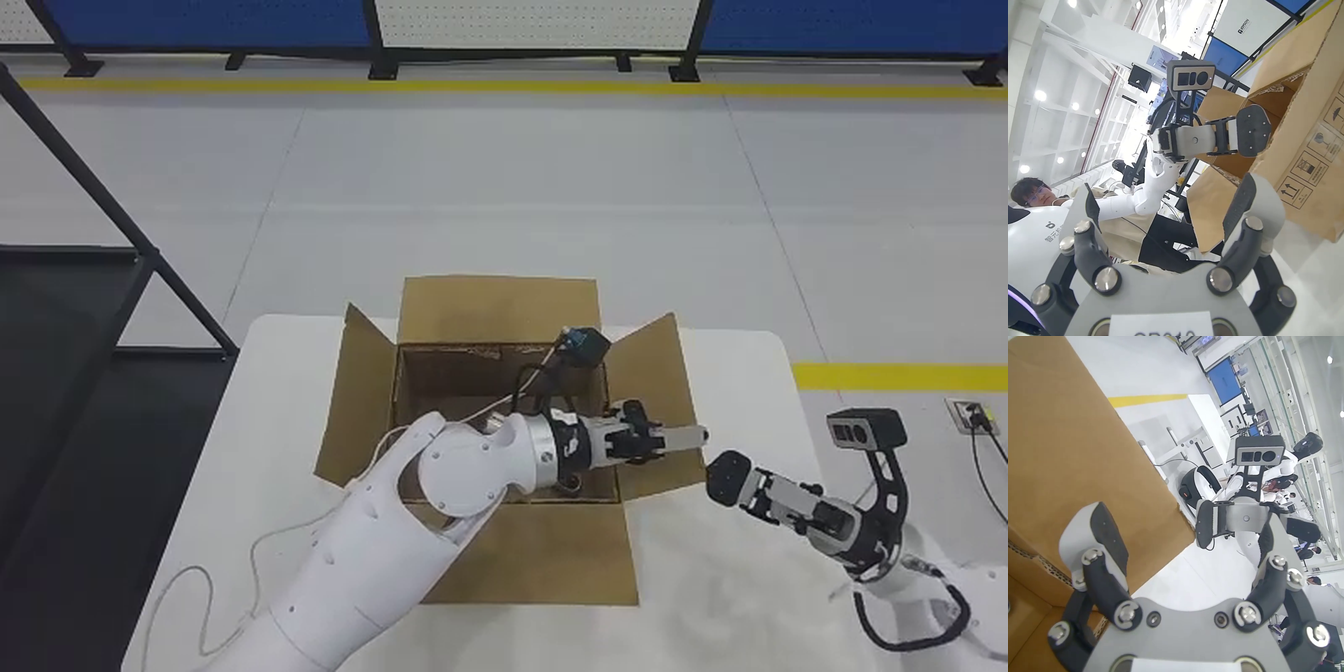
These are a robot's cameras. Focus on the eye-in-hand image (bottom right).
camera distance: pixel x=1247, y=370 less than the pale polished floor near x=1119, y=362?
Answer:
nope
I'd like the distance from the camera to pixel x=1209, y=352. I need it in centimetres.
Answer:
497 centimetres
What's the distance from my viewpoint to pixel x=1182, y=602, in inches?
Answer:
54 inches
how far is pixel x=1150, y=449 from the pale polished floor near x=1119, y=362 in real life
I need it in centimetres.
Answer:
116 centimetres
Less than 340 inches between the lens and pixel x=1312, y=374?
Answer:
yep
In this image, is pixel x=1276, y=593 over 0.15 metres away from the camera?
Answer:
nope
